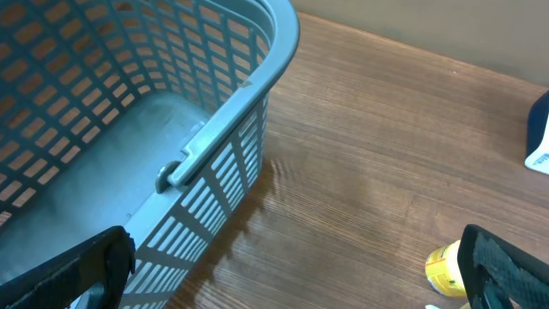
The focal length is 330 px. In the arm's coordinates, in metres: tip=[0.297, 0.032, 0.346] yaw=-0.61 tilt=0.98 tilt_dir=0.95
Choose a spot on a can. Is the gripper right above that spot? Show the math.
Can: at (442, 274)
Spot straight below the gripper: (292, 300)
Error right in the picture ≈ 0.173 m
Error up in the picture ≈ 0.026 m
Picture right, in the arm's axes = (cos(yaw), sin(yaw)) = (cos(-0.61), sin(-0.61)) = (0.820, -0.573)
Picture up, in the arm's axes = (-sin(yaw), cos(yaw)) = (0.573, 0.820)
Move = error right × picture right + error up × picture up = 0.173 × (0.820, -0.573) + 0.026 × (0.573, 0.820) = (0.157, -0.078) m
Goal = tip + move = (0.297, 0.032) + (0.157, -0.078) = (0.454, -0.046) m
Distance to move = √(0.157² + (-0.078)²) = 0.175 m
Lined up (within 0.02 m)? 0.175 ≥ 0.02, so no
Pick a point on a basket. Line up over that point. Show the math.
Basket: at (128, 70)
Spot straight below the gripper: (292, 300)
Error right in the picture ≈ -0.232 m
Error up in the picture ≈ 0.282 m
Picture right, in the arm's axes = (cos(yaw), sin(yaw)) = (cos(-0.61), sin(-0.61)) = (0.820, -0.573)
Picture up, in the arm's axes = (-sin(yaw), cos(yaw)) = (0.573, 0.820)
Move = error right × picture right + error up × picture up = -0.232 × (0.820, -0.573) + 0.282 × (0.573, 0.820) = (-0.029, 0.364) m
Goal = tip + move = (0.297, 0.032) + (-0.029, 0.364) = (0.268, 0.396) m
Distance to move = √((-0.029)² + 0.364²) = 0.365 m
Already lined up (within 0.02 m)? 0.365 ≥ 0.02, so no
